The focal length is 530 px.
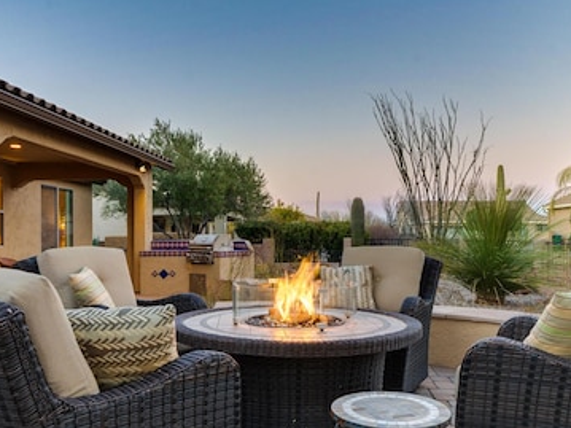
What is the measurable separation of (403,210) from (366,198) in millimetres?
2614

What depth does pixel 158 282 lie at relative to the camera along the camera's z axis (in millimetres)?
7984

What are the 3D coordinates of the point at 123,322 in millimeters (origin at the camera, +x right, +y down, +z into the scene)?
(-490, 330, 1615)

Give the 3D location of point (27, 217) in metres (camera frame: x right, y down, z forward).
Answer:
(-4.82, 0.07, 10.15)

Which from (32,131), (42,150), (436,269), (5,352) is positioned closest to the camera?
(5,352)

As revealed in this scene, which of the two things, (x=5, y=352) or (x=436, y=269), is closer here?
(x=5, y=352)

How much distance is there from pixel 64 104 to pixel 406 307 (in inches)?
490

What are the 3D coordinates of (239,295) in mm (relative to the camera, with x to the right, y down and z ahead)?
(-238, 428, 2772)

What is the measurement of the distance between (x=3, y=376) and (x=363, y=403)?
101 cm

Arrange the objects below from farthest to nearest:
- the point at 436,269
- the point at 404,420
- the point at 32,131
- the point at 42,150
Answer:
the point at 42,150
the point at 32,131
the point at 436,269
the point at 404,420

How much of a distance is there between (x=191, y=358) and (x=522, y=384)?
3.95 ft

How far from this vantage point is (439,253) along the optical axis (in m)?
6.71

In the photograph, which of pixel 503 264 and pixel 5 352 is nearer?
pixel 5 352

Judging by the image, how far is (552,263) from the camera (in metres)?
6.42

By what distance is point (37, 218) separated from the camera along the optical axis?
34.3 ft

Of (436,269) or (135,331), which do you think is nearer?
(135,331)

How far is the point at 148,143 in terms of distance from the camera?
18.4 m

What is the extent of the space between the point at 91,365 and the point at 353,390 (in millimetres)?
1230

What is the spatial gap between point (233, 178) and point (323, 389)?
628 inches

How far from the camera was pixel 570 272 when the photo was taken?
20.7ft

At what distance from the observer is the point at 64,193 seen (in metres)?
11.6

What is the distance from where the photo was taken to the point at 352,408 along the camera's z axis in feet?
5.26

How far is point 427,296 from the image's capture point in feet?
11.9
